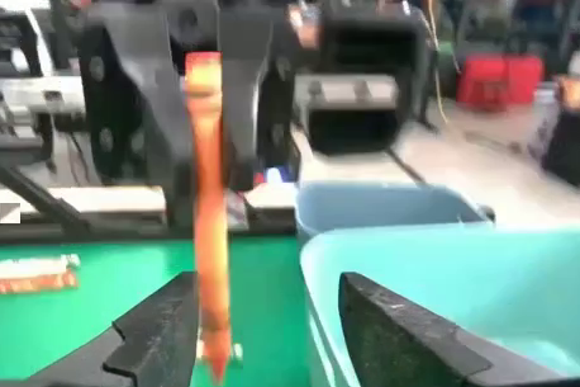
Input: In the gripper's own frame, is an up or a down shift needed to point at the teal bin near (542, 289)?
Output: Move the gripper down.
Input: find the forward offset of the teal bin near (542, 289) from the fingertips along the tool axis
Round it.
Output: Roughly 9 in.
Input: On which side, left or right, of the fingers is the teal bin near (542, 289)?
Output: Pretty sure it's right.
